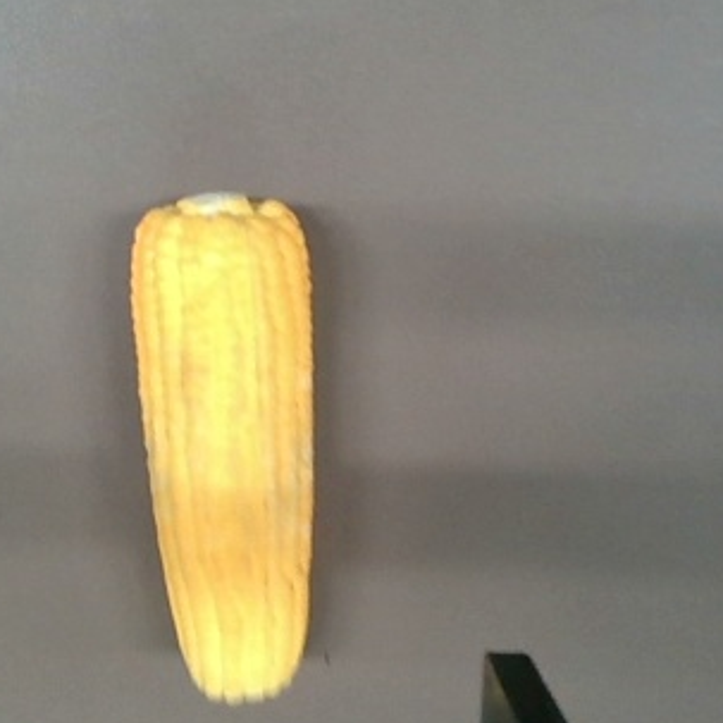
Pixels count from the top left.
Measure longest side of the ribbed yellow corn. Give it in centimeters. Roughly 15.5 cm.
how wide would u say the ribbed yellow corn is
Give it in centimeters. Roughly 4.7 cm.
